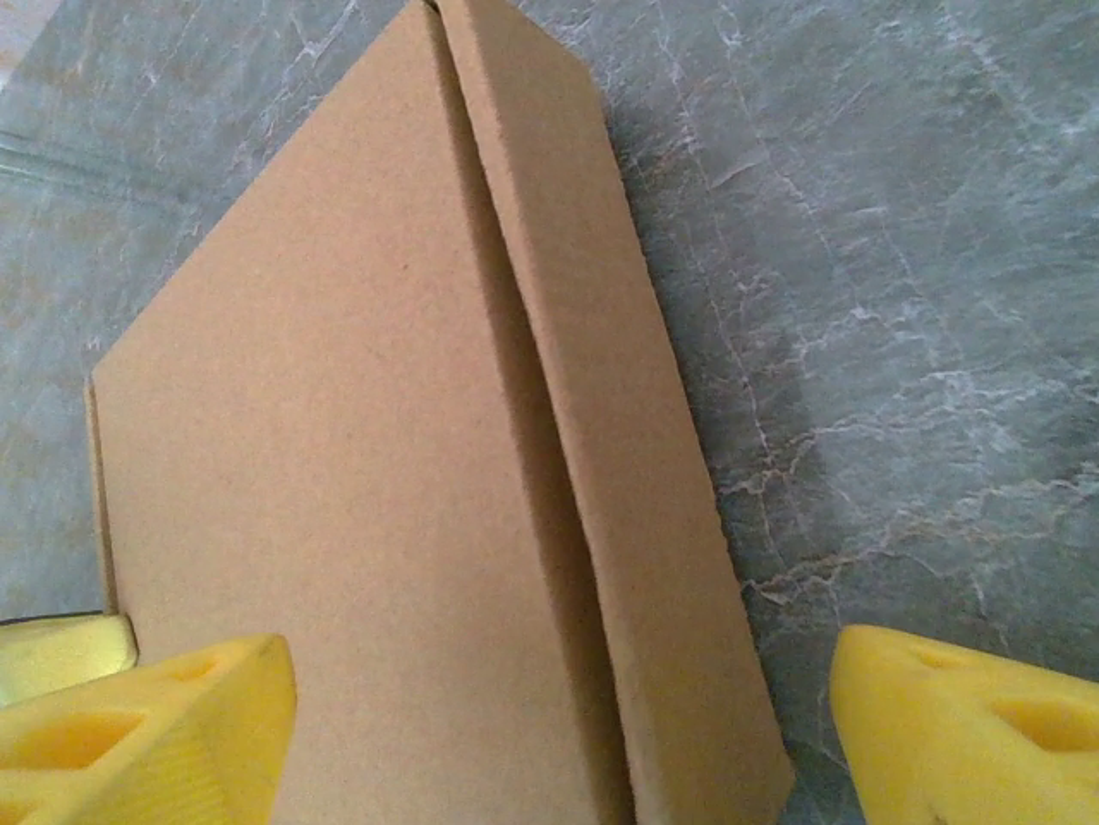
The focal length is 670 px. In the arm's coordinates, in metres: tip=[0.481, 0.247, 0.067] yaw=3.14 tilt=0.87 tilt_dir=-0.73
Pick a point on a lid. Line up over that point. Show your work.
Lid: at (328, 499)
Spot straight below the gripper: (559, 659)
Error right in the picture ≈ -0.057 m
Error up in the picture ≈ 0.021 m
Picture right, in the arm's axes = (cos(yaw), sin(yaw)) = (cos(3.14), sin(3.14)) = (-1.000, 0.002)
Picture up, in the arm's axes = (-sin(yaw), cos(yaw)) = (-0.002, -1.000)
Move = error right × picture right + error up × picture up = -0.057 × (-1.000, 0.002) + 0.021 × (-0.002, -1.000) = (0.057, -0.021) m
Target = tip + move = (0.481, 0.247) + (0.057, -0.021) = (0.538, 0.226) m
Length of the move = √(0.057² + (-0.021)²) = 0.061 m
Lined up before moving (within 0.02 m)? 0.061 ≥ 0.02, so no
